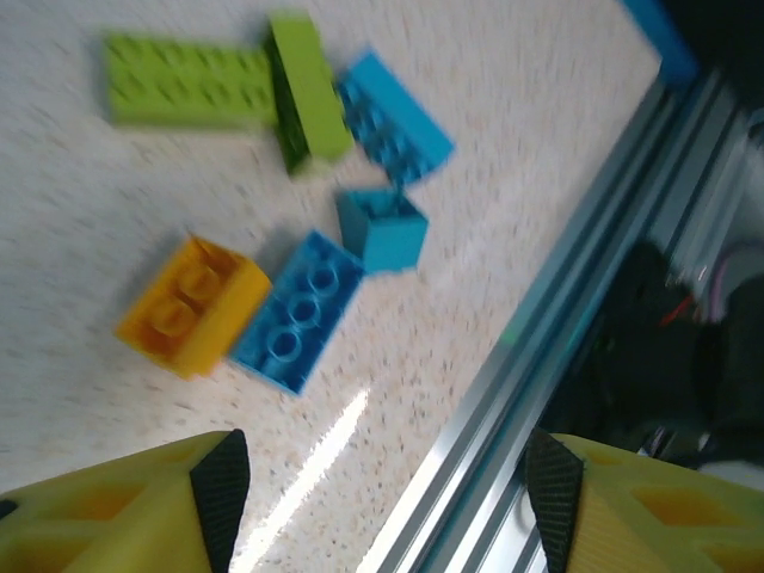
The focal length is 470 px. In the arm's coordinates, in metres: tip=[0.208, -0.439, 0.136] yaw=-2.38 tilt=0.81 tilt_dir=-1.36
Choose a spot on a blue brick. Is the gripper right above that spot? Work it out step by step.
Blue brick: at (296, 313)
Going straight down, the gripper lands at: (253, 413)
Error right in the picture ≈ 0.011 m
Error up in the picture ≈ 0.042 m
Picture right, in the arm's axes = (cos(yaw), sin(yaw)) = (cos(-2.38), sin(-2.38)) = (-0.724, -0.690)
Picture up, in the arm's axes = (-sin(yaw), cos(yaw)) = (0.690, -0.724)
Move = error right * picture right + error up * picture up = 0.011 * (-0.724, -0.690) + 0.042 * (0.690, -0.724) = (0.021, -0.038) m
Goal = tip + move = (0.208, -0.439) + (0.021, -0.038) = (0.229, -0.477) m
Distance to move = sqrt(0.021^2 + (-0.038)^2) = 0.043 m
Lined up (within 0.02 m)? 0.043 >= 0.02, so no
